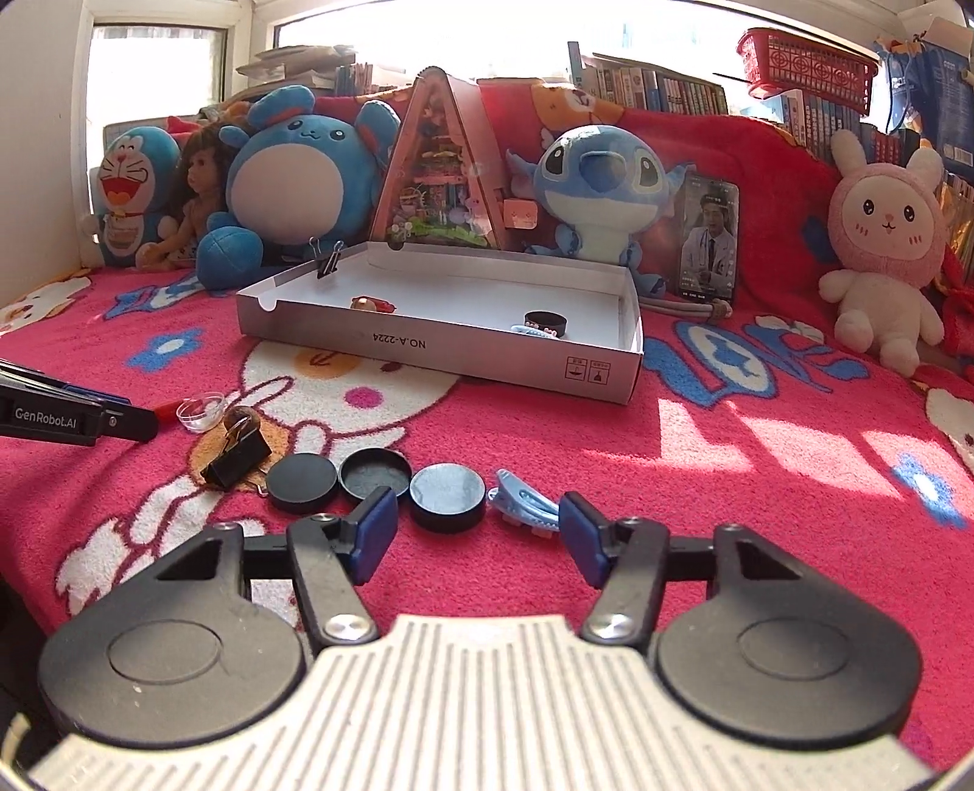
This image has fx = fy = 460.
(1) In the camera image, the blue hair clip seen at (522, 506) is absent from which side of the binder clip seen at (245, 449): right or left?
Solution: Left
(2) Imagine a barrier running down the left edge of the frame. Which would be nearer to it sideways, the binder clip seen at (245, 449) or the black puck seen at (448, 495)?
Solution: The binder clip
(3) From the camera's view, a person staring at the blue hair clip seen at (522, 506) hears 'look at the black round cap seen at (370, 468)'. Which way do they turn, left or right?
Solution: Left
